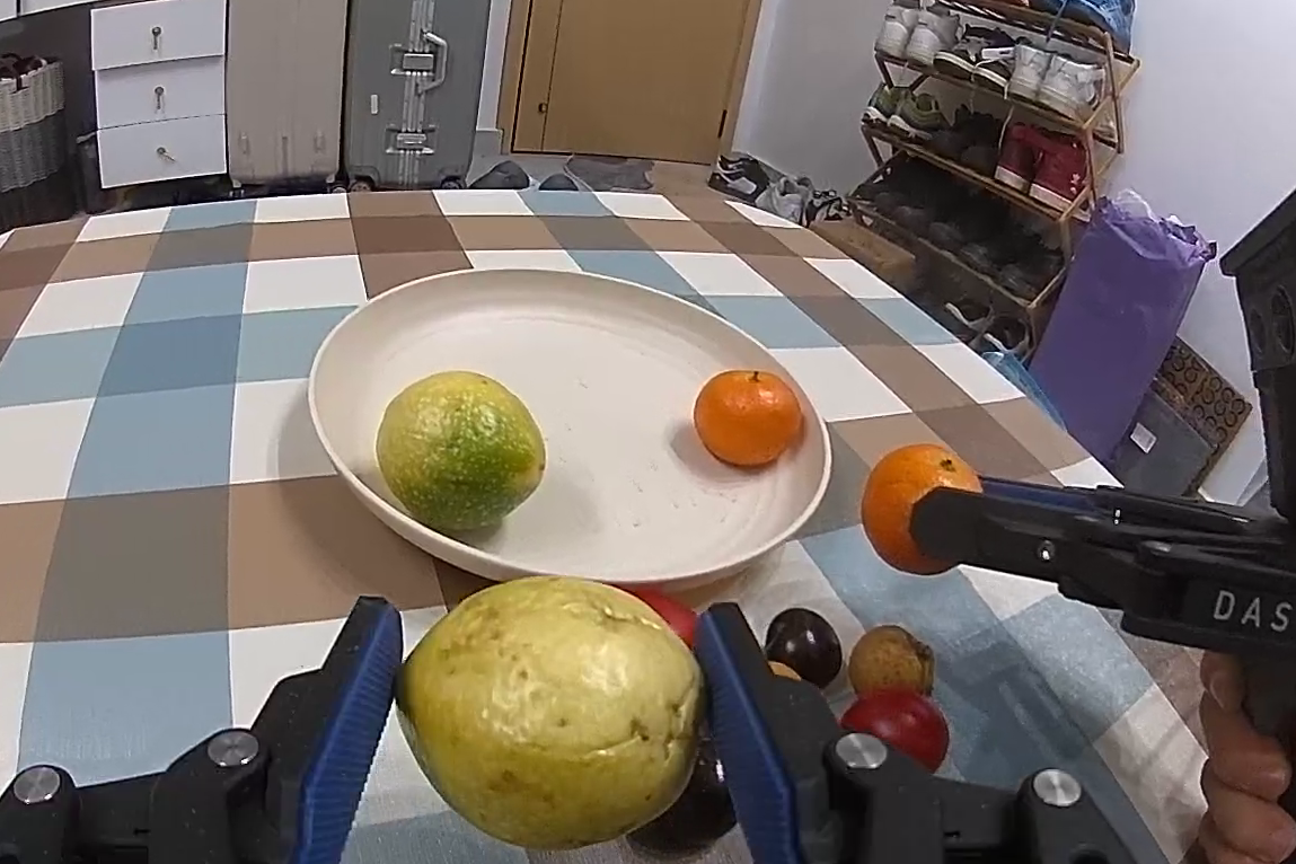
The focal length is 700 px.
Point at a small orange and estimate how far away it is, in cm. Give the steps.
Pixel: (746, 419)
Edge pixels: (748, 369), (748, 470)
Span in pixels = 470 − 369 = 101 px
Physical span ≈ 4.8 cm
Depth = focal length × physical span / span in pixels = 700 × 4.8 / 101 = 33.3 cm
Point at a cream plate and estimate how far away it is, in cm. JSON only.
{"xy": [611, 315], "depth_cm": 41.1}
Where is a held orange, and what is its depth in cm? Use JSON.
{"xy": [905, 504], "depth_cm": 20.8}
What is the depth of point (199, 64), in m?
1.630
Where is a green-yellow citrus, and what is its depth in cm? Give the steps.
Pixel: (459, 449)
Edge pixels: (398, 392), (515, 509)
Span in pixels = √((515 − 398)² + (509 − 392)²) = 165 px
Physical span ≈ 6.0 cm
Depth = focal length × physical span / span in pixels = 700 × 6.0 / 165 = 25.5 cm
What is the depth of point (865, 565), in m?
0.289
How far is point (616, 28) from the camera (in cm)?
242.2
